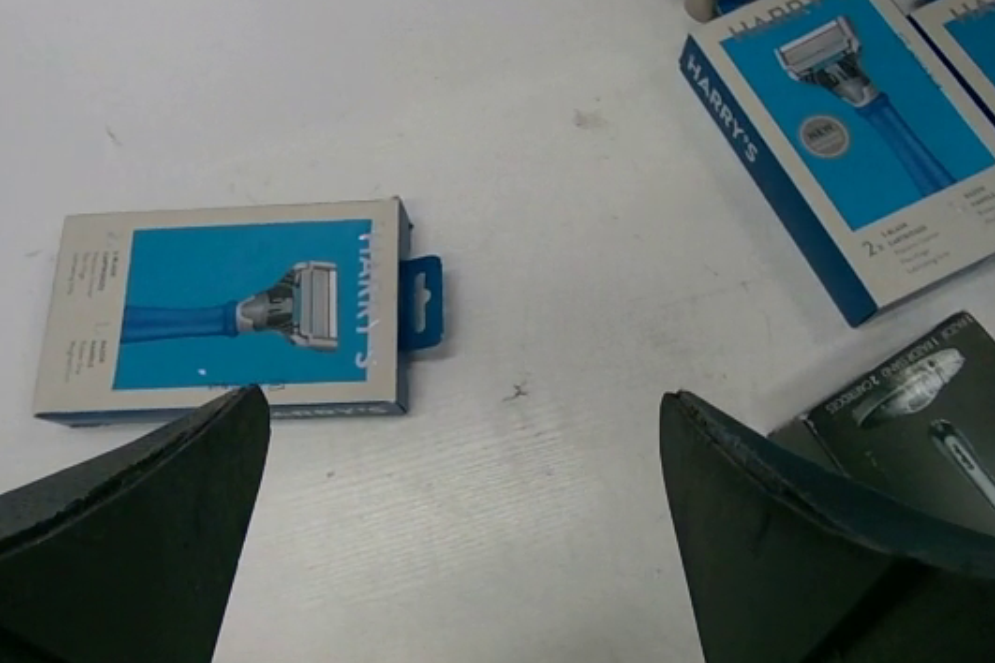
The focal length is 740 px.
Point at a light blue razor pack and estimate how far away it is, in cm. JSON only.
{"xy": [879, 163], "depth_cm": 38.5}
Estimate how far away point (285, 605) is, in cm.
36.6
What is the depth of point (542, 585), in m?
0.362
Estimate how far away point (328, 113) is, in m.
0.456
